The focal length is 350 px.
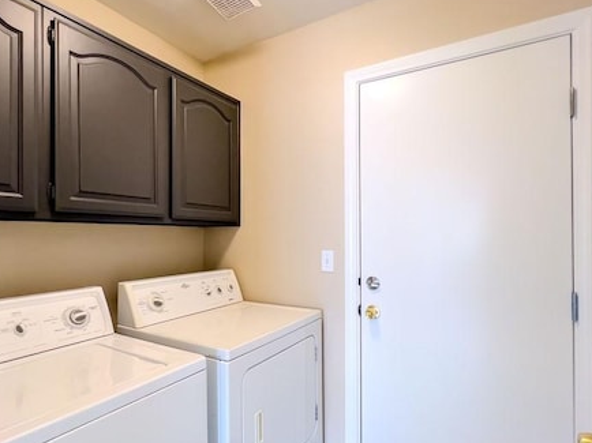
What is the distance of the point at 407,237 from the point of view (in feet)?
5.61

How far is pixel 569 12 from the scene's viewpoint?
1436mm

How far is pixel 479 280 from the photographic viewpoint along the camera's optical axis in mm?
1558

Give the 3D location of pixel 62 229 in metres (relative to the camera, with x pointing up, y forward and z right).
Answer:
(-0.04, 1.57, -1.11)

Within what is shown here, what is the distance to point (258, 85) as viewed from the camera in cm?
216

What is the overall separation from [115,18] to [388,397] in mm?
2403

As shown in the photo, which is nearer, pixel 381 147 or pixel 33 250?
pixel 33 250

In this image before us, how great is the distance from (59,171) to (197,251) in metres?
1.19

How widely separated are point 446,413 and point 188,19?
237cm

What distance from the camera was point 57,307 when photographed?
4.25ft

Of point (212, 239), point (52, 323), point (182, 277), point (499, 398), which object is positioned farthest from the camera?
point (212, 239)

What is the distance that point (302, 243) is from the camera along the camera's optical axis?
199 centimetres

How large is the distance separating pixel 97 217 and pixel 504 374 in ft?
5.94

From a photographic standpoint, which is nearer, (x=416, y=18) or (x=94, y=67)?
(x=94, y=67)

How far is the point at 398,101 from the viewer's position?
175cm

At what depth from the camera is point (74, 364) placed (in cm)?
112

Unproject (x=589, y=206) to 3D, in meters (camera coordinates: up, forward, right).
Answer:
(0.05, 1.37, 1.09)

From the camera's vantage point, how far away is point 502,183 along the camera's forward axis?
1.52m

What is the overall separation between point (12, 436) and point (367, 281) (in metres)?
1.48

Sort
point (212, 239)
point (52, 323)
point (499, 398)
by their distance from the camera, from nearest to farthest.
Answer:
point (52, 323) < point (499, 398) < point (212, 239)

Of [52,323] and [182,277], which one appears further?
[182,277]

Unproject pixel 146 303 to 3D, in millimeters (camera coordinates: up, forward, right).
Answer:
(-390, 1589, -711)

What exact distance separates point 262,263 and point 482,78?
143 centimetres
